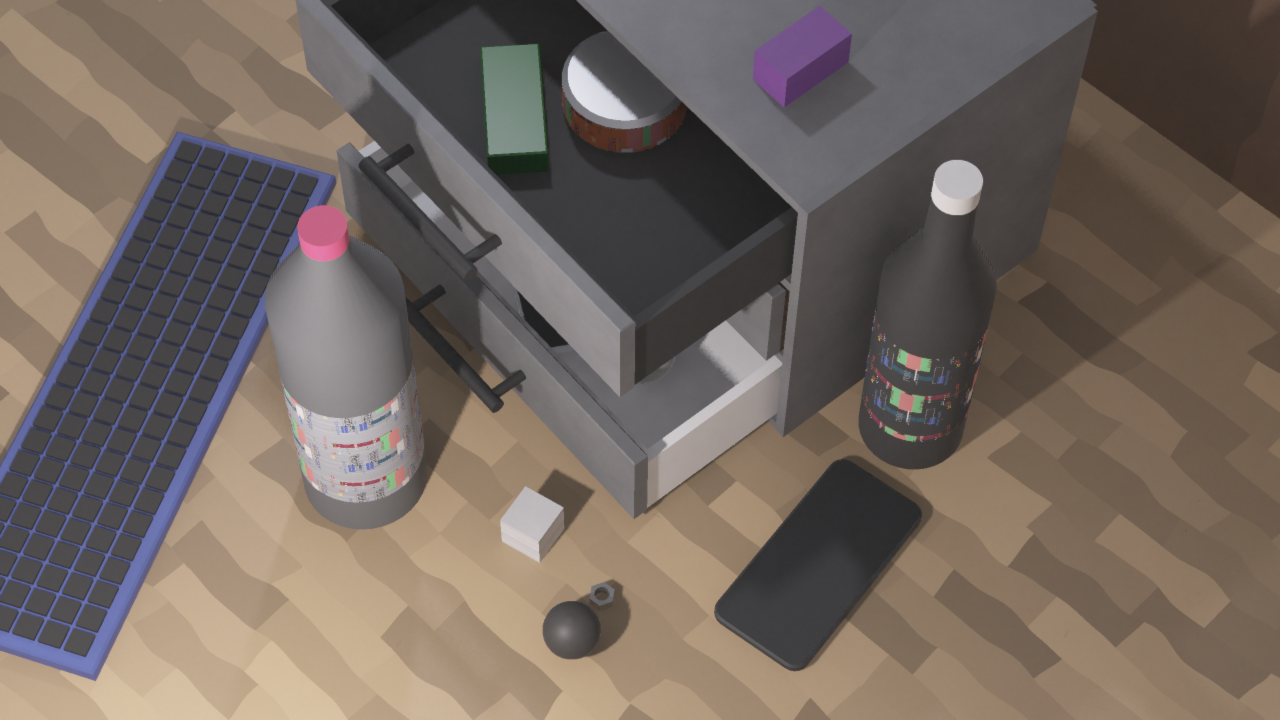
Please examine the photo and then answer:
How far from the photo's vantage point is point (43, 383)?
1.84 meters

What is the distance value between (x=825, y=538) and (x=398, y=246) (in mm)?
378

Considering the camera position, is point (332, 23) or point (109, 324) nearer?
point (332, 23)

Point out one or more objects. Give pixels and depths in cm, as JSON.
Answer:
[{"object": "can", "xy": [617, 98], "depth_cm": 170.4}, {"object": "phone", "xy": [818, 564], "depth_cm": 177.0}]

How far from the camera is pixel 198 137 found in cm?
195.1

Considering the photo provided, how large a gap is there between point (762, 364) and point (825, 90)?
0.27 metres

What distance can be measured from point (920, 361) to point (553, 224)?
0.26 meters

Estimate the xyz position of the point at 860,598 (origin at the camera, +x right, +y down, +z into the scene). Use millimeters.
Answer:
(152, 164, 1763)

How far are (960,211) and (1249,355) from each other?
1.272 feet

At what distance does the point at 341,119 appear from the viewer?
1.98 m

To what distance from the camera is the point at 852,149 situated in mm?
1619

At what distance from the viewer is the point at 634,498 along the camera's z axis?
1.76 m

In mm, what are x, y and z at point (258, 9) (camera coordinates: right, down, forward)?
(-303, -278, 2032)

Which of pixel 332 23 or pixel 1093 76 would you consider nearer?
pixel 332 23

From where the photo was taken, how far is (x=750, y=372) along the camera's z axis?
184.6 cm

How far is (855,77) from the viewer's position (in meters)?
1.65

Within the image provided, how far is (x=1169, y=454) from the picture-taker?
1.83 m

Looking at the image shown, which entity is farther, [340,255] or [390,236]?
[390,236]
